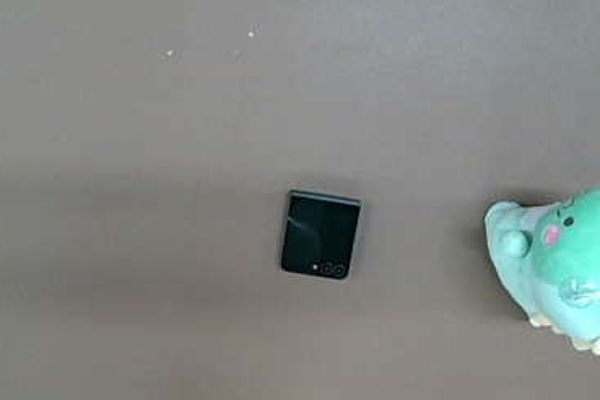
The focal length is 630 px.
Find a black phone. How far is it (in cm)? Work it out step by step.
Position in the image: (321, 220)
Opposite edges: (313, 276), (325, 195)
Size in the image = √((325 − 313)² + (276 − 195)²) = 82 px
Physical size ≈ 8.4 cm
Depth = focal length × physical size / size in the image = 630 × 8.4 / 82 = 64.5 cm
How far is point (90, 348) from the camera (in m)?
0.684
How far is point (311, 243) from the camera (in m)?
0.638
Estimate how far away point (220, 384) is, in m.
0.691
